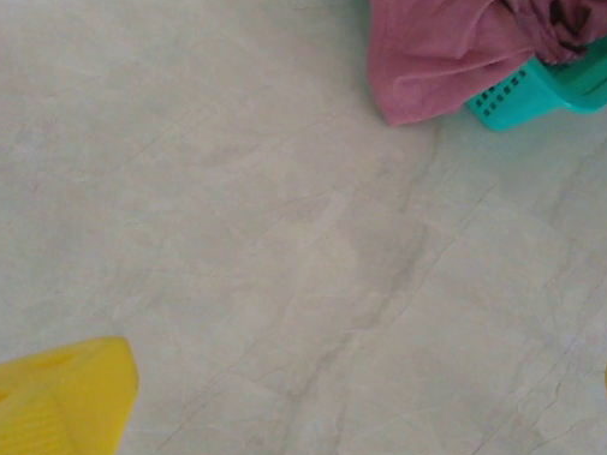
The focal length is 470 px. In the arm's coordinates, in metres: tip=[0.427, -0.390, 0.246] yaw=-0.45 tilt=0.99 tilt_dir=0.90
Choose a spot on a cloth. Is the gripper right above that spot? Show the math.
Cloth: at (454, 30)
Spot straight below the gripper: (248, 413)
Error right in the picture ≈ 0.098 m
Error up in the picture ≈ 0.229 m
Picture right, in the arm's axes = (cos(yaw), sin(yaw)) = (cos(-0.45), sin(-0.45)) = (0.900, -0.435)
Picture up, in the arm's axes = (-sin(yaw), cos(yaw)) = (0.435, 0.900)
Move = error right * picture right + error up * picture up = 0.098 * (0.900, -0.435) + 0.229 * (0.435, 0.900) = (0.188, 0.163) m
Goal = tip + move = (0.427, -0.390) + (0.188, 0.163) = (0.615, -0.227) m
Length of the move = sqrt(0.188^2 + 0.163^2) = 0.249 m
Lined up (within 0.02 m)? 0.249 >= 0.02, so no
